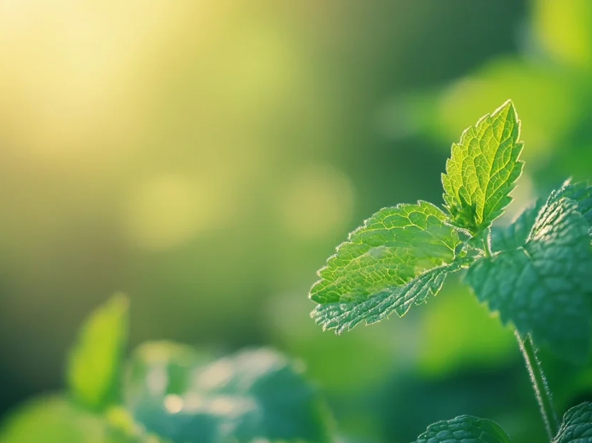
Question: Report the point-to-point distance between the plant stem seen at x=538, y=385 and the dark green leaf seen at x=545, y=282. No need to be exact.
Answer: roughly 0.05 m

Question: Report the point-to-point distance between the leafy sprig seen at x=493, y=257 and pixel x=198, y=420. No need to be exact.
Answer: roughly 0.12 m

Question: Report the point-to-point distance between pixel x=193, y=421 and pixel x=232, y=390. No need to be exact.
Answer: roughly 0.03 m

Question: Estimate how far from the lens the leafy sprig seen at x=493, y=257 is. No need to be exact.
Answer: roughly 0.22 m

Question: Estimate the distance between the camera and the dark green leaf seen at x=545, y=282. No need to be exact.
Answer: roughly 0.20 m

Question: Camera distance of the plant stem seen at x=538, y=385? No need to be exact.
Answer: roughly 0.24 m

Question: Say the depth of pixel x=368, y=302. No need to be exact.
Answer: roughly 0.24 m

Question: Please tell me the depth of pixel x=232, y=390 as seen from the camera. No need to be exact.
Answer: roughly 0.34 m

